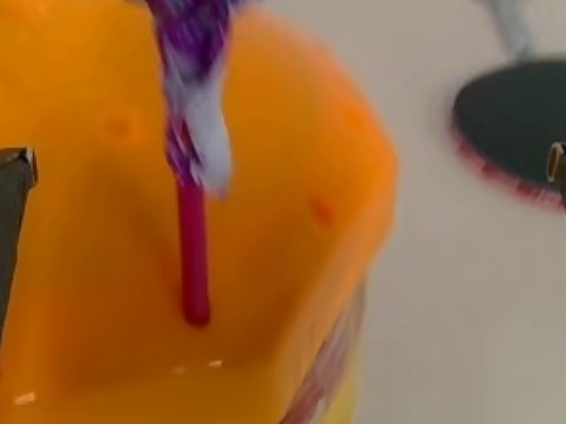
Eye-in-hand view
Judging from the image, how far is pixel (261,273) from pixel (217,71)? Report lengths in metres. 0.035
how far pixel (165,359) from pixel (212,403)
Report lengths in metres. 0.010
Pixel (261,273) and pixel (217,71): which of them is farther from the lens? pixel (261,273)
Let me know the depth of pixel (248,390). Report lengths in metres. 0.116
